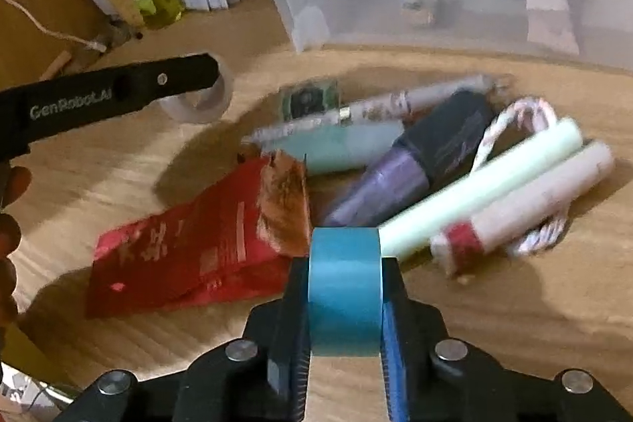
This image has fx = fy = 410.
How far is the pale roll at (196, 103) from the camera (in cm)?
21.6
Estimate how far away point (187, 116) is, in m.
0.204
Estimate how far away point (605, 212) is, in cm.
14.7
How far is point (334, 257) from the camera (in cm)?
10.4
